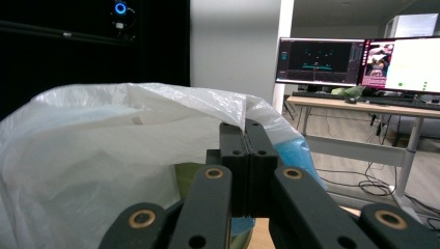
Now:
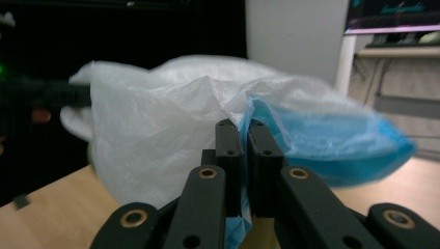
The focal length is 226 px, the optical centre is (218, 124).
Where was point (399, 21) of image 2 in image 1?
[315, 76]
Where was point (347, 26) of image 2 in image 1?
[277, 75]
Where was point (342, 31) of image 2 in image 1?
[274, 79]
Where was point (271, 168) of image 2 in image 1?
on the gripper
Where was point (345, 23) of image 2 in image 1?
[275, 72]
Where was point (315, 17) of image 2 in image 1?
[252, 65]
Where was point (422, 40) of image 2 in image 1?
[333, 93]
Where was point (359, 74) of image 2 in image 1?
[289, 113]
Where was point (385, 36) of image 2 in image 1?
[306, 87]
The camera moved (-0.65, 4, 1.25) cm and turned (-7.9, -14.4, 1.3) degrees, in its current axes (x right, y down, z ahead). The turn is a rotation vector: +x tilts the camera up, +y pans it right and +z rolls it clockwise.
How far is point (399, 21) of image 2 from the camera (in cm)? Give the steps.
In image 1: (315, 76)
Lens distortion: small
Without the rotation = (315, 76) rotated by (7.9, 14.4, -1.3) degrees = (397, 28)
Parallax in y = 28 - 21 = 7 px, too small to triangulate
Estimated depth: about 144.8 cm
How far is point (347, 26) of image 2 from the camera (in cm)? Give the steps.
In image 1: (277, 75)
Lens distortion: small
Without the rotation = (277, 75) rotated by (7.9, 14.4, -1.3) degrees = (346, 31)
Parallax in y = 31 - 26 = 5 px, too small to triangulate
Estimated depth: about 158.3 cm
